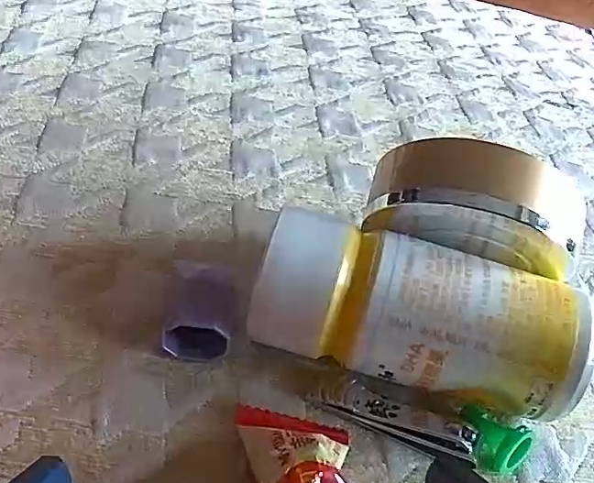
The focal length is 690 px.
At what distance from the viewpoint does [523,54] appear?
0.473m

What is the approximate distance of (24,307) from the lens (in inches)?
8.66

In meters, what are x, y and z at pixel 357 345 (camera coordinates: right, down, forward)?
(0.018, 0.030, 0.199)

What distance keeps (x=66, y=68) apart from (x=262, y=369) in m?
0.219

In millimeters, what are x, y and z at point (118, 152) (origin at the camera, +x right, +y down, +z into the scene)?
(-78, -40, 295)

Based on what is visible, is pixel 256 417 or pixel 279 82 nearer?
pixel 256 417

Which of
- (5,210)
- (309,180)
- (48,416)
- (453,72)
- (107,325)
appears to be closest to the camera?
(48,416)

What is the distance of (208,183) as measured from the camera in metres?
0.289

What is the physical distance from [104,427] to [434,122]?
247mm

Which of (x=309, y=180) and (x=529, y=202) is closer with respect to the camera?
(x=529, y=202)

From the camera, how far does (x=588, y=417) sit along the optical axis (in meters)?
0.225

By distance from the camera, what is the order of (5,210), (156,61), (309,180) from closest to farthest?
(5,210) < (309,180) < (156,61)

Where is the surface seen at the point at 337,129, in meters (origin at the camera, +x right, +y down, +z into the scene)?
(0.020, -0.056, 0.339)

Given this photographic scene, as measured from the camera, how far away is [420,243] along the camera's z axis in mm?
207

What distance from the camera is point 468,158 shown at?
0.204m

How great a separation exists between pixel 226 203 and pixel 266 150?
4.4 cm

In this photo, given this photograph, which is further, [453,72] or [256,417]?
[453,72]

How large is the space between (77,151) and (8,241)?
0.209 feet

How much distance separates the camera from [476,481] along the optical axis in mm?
123

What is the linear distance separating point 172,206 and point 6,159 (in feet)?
0.263

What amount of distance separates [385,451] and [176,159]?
0.160 meters

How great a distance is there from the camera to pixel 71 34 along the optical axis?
37.7cm

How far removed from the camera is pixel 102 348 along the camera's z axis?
21.3 cm
